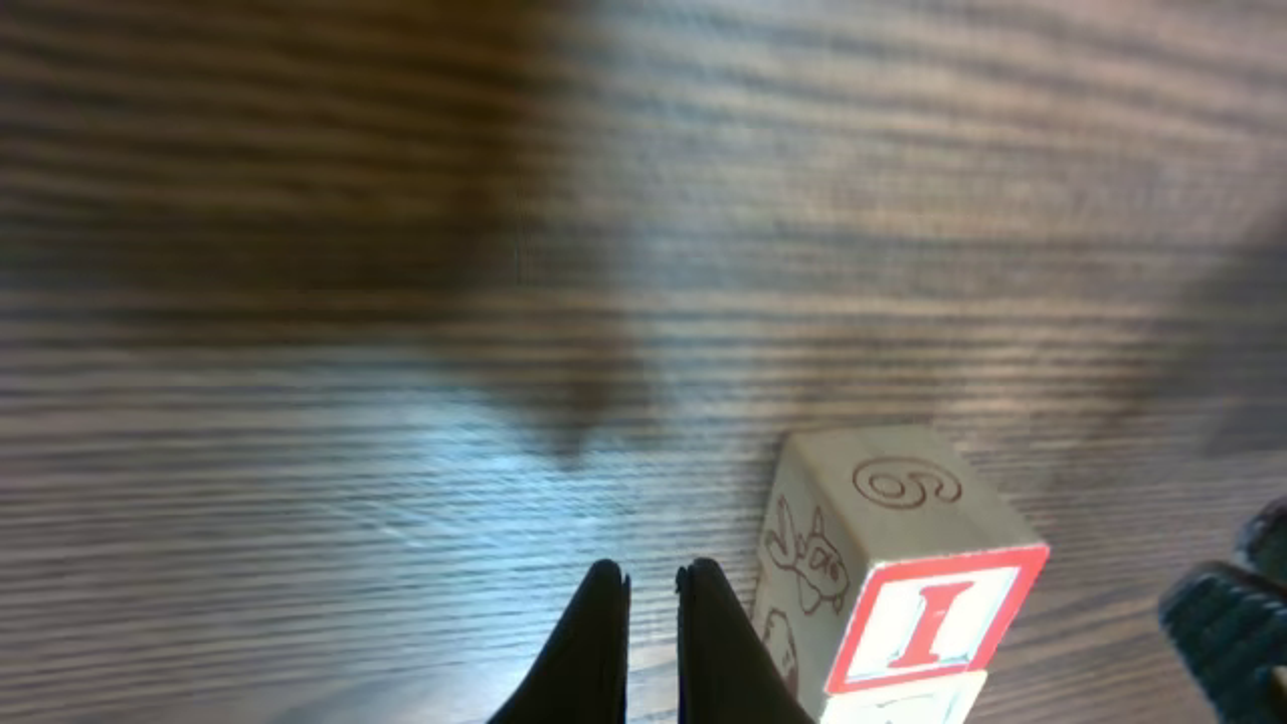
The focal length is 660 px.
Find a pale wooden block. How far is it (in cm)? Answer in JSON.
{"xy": [899, 552], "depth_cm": 9.0}
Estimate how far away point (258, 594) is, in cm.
10.7
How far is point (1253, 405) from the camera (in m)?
0.14
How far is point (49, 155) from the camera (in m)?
0.07
